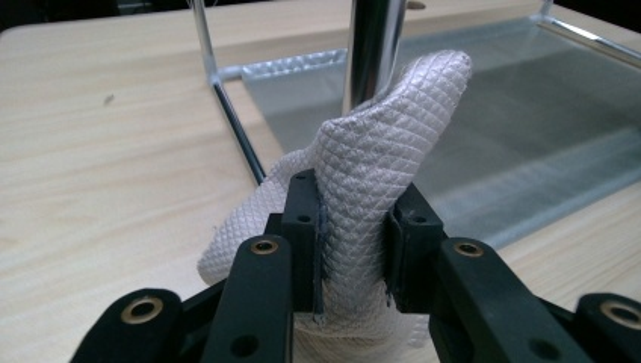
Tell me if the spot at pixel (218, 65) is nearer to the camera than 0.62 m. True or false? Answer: True.
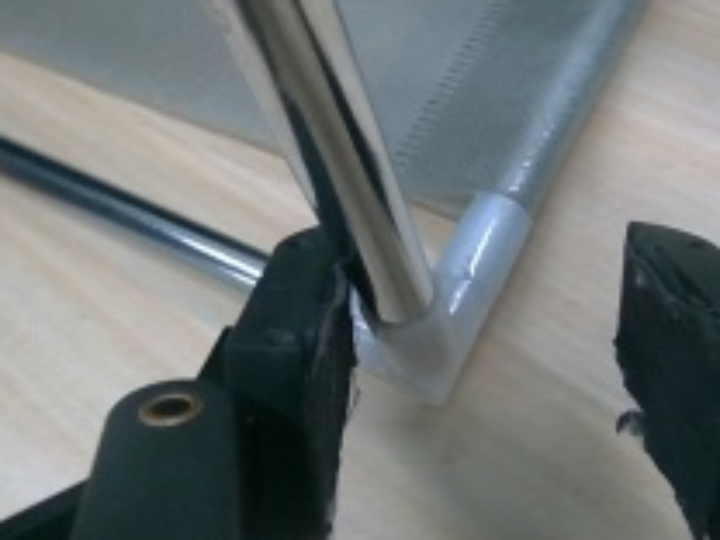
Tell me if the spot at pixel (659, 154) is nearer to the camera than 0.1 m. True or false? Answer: False.
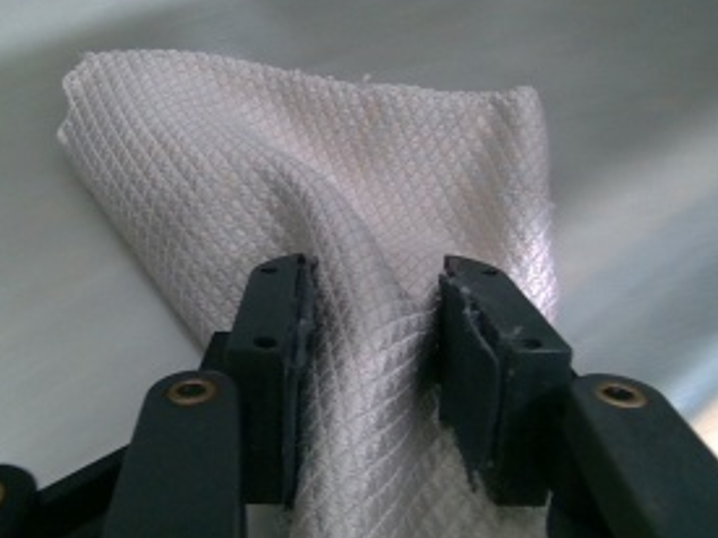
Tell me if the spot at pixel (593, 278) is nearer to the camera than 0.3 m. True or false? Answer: True.
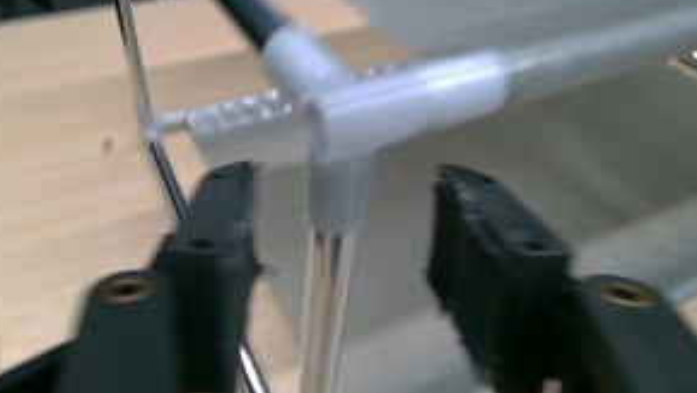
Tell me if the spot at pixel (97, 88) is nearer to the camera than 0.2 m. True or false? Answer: False.
